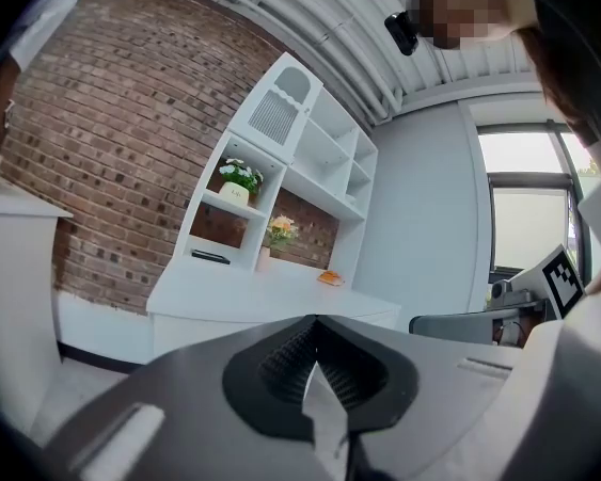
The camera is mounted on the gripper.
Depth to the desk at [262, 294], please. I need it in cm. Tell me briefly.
It's about 41.6 cm away.

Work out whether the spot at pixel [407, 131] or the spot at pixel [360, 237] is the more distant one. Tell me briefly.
The spot at pixel [407, 131] is deeper.

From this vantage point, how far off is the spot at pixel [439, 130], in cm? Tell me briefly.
The camera is 104.3 cm from the spot at pixel [439, 130].

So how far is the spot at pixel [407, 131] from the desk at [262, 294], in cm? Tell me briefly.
202.5 cm

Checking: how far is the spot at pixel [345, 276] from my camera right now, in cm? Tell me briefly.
109.7 cm from the camera.

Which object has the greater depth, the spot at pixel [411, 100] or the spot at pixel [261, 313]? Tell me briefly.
The spot at pixel [411, 100], I'd say.

